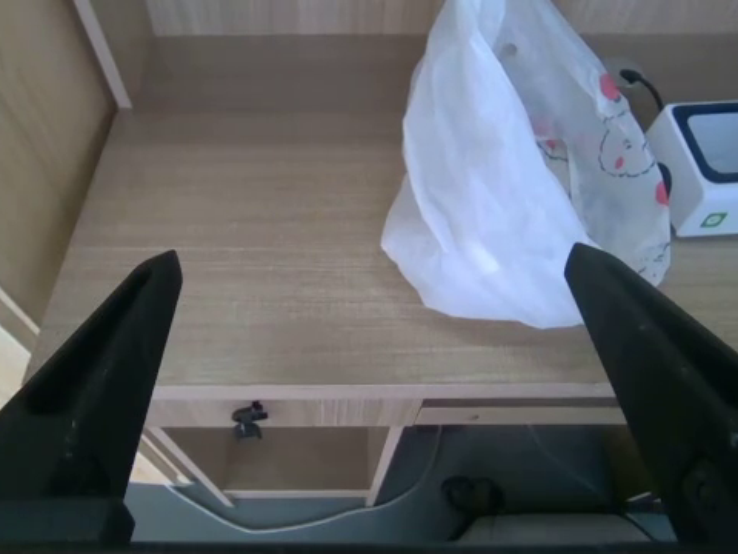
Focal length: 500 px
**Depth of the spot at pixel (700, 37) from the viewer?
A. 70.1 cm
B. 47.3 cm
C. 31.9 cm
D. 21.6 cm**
A.

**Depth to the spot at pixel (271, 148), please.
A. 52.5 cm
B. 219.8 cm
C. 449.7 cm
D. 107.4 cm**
A.

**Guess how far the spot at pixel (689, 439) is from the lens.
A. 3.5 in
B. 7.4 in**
A.

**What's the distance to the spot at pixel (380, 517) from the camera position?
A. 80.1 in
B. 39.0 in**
B.

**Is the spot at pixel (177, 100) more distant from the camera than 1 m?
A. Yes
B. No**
B.

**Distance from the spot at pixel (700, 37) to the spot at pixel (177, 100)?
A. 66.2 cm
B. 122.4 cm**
A.

